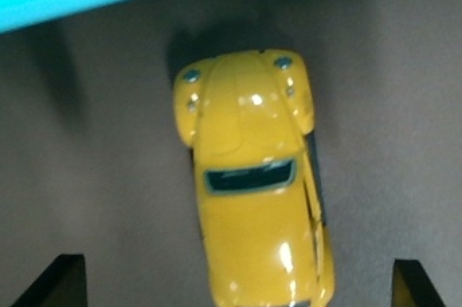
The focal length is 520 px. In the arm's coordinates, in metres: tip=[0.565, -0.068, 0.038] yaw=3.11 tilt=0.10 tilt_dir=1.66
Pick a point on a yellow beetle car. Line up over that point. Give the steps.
Yellow beetle car: pixel (243, 105)
Where the gripper would land: (241, 268)
Offset right in the picture ≈ 0.002 m
Offset up in the picture ≈ 0.055 m
Picture right, in the arm's axes = (cos(yaw), sin(yaw)) = (cos(3.11), sin(3.11)) = (-1.000, 0.032)
Picture up, in the arm's axes = (-sin(yaw), cos(yaw)) = (-0.032, -1.000)
Move = offset right · picture right + offset up · picture up = 0.002 · (-1.000, 0.032) + 0.055 · (-0.032, -1.000) = (-0.004, -0.055) m
New position = tip + move = (0.565, -0.068) + (-0.004, -0.055) = (0.561, -0.123) m
Distance to move = √((-0.004)² + (-0.055)²) = 0.055 m
Lined up before the move (within 0.02 m)? 0.055 ≥ 0.02, so no
